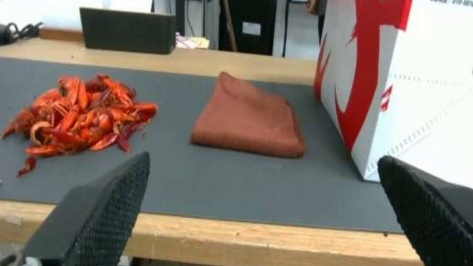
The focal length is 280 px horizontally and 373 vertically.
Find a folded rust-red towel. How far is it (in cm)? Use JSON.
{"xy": [247, 116], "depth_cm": 41.1}
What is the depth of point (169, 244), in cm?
24.9
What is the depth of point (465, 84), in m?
0.291
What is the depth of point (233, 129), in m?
0.365
